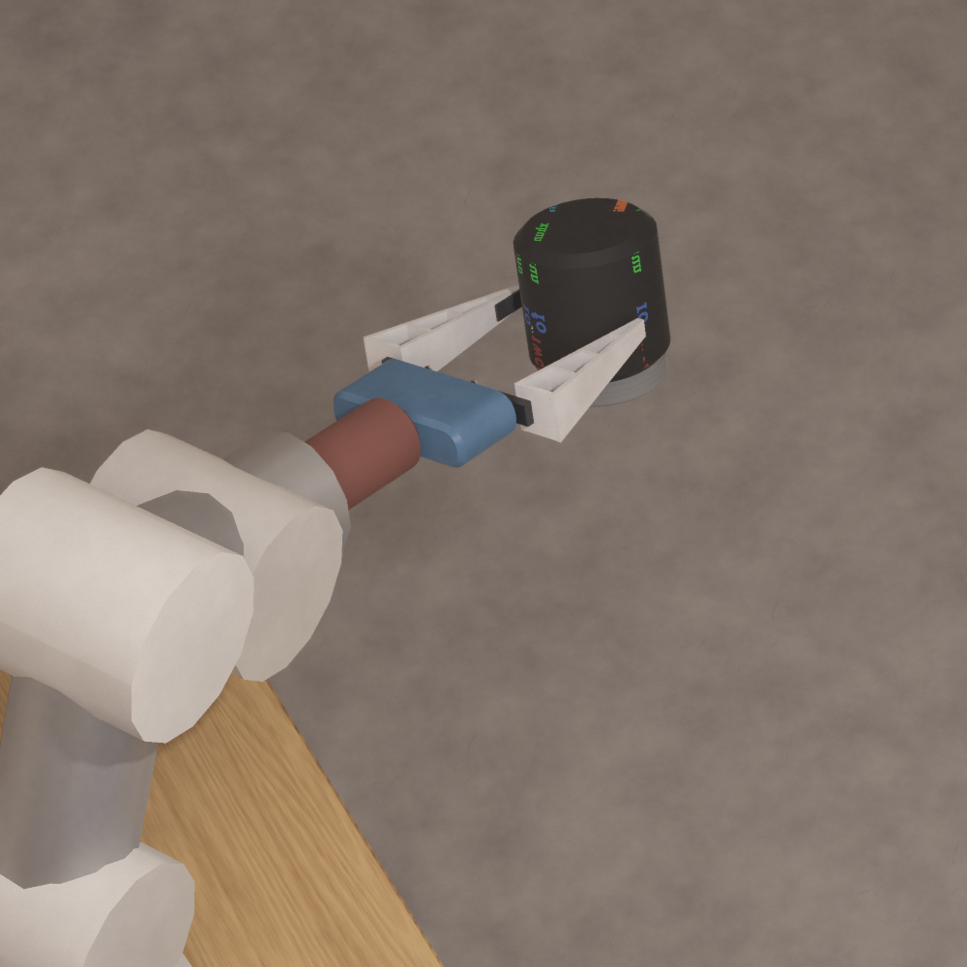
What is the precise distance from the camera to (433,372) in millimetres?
2091

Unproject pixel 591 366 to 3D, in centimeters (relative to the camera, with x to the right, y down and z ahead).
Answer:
(5.8, -6.4, 208.1)

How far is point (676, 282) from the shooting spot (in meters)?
3.480

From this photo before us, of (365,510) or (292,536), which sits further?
(365,510)

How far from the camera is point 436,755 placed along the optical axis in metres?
3.140

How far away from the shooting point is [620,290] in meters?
2.123

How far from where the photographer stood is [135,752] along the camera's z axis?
1820mm

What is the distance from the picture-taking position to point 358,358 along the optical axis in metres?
3.442

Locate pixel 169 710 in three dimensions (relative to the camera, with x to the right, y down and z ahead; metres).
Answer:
(-0.147, 0.106, 1.796)

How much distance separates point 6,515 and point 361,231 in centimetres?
177.8

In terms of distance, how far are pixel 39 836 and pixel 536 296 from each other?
477 mm

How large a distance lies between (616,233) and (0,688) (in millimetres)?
427

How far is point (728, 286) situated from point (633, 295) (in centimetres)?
135.2

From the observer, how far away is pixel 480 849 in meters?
3.075

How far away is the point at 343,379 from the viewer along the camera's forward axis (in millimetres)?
3426

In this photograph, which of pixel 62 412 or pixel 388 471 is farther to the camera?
pixel 62 412

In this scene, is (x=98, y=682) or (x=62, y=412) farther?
(x=62, y=412)
